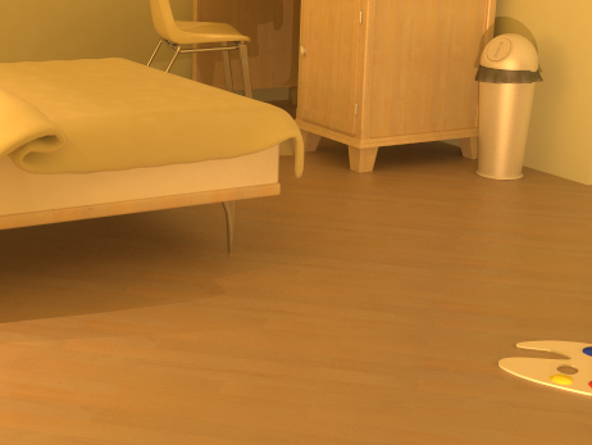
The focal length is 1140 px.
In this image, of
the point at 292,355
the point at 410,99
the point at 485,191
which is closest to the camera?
the point at 292,355

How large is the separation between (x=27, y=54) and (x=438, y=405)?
3.27m

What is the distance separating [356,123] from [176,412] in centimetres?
221

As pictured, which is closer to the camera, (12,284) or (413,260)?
(12,284)

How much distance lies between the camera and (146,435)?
7.07 ft

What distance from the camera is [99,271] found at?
3079 mm

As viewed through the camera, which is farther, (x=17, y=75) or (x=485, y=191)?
(x=485, y=191)

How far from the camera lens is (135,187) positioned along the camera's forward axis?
9.84ft

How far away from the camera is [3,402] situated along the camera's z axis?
2274mm

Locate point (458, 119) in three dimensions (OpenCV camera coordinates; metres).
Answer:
(0.65, -0.41, 4.53)

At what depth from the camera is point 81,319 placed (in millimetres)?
2724

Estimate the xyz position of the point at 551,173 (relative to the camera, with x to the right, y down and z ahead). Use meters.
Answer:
(0.99, -0.19, 4.40)

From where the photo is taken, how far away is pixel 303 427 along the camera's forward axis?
2.20 meters

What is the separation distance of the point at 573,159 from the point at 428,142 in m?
0.78

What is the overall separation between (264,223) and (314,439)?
1.49 metres

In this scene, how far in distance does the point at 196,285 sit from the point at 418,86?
1714 mm

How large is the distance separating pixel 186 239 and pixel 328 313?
2.37ft

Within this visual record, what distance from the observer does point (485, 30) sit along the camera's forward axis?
177 inches

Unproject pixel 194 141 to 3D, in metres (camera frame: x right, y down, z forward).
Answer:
(-0.27, -0.21, 3.01)

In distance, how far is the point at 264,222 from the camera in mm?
3597

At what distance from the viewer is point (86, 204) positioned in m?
2.94

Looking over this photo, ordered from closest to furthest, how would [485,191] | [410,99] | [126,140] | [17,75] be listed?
[126,140] < [17,75] < [485,191] < [410,99]
